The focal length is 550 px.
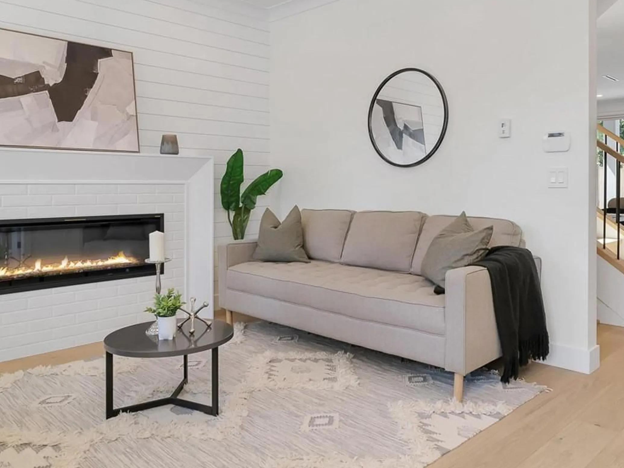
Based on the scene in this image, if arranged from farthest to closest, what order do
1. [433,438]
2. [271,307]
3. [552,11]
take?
1. [271,307]
2. [552,11]
3. [433,438]

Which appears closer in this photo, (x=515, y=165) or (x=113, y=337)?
(x=113, y=337)

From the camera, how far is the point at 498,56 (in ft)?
11.3

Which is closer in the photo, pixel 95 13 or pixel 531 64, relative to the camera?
pixel 531 64

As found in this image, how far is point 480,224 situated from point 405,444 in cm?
161

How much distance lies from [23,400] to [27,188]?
4.77ft

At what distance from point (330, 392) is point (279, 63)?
3.23 m

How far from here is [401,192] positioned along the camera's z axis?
4195mm

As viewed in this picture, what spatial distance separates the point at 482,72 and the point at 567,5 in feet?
2.24

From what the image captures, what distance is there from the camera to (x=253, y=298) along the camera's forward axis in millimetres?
4128

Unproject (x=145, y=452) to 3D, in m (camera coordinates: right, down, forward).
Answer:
(-0.68, 0.90, 2.45)

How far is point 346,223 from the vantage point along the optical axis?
4353 millimetres

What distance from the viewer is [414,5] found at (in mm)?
3903

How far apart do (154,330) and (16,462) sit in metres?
0.74

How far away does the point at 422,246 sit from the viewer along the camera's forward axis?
12.3ft

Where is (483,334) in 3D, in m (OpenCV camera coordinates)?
(0.92, 0.53, 2.89)

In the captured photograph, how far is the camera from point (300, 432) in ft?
8.42

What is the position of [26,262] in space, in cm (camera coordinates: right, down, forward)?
(-192, 17, 391)

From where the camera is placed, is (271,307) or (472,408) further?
(271,307)

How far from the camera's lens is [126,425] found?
269cm

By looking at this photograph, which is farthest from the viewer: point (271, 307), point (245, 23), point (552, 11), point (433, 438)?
point (245, 23)

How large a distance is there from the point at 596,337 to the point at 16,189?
3895 mm

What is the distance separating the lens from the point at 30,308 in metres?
3.89
